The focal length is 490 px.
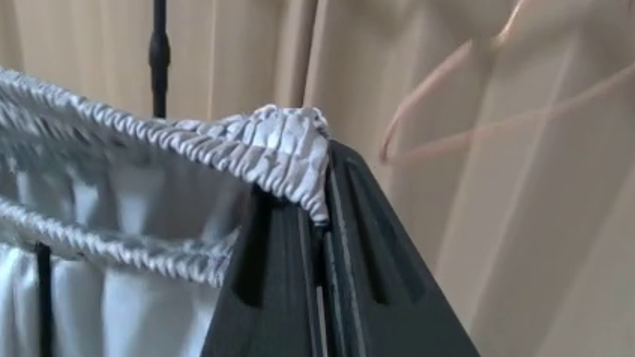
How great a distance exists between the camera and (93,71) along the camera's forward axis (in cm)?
110.4

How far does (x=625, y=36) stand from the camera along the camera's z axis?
620mm

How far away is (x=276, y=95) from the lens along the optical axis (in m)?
0.907

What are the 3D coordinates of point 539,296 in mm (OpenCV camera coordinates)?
(354, 189, 812)

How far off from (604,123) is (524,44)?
0.146 m

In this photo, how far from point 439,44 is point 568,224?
0.323m

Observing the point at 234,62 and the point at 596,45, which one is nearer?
the point at 596,45

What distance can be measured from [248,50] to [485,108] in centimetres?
39.9

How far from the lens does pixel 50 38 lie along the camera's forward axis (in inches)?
45.35

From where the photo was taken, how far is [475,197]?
31.51 inches

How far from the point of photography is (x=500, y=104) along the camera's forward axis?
0.721 m

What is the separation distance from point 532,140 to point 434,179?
0.154 metres

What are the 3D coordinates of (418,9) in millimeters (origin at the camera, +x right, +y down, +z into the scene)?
(144, -245, 719)

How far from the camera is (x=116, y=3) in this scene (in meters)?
0.969

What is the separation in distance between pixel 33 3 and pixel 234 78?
633 millimetres

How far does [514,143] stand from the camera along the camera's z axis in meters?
0.741

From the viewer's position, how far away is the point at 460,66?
70.5cm

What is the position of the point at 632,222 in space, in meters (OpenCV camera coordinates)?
(0.423, 0.060, 0.691)

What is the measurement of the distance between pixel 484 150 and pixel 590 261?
220mm

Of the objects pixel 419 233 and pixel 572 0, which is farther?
pixel 419 233
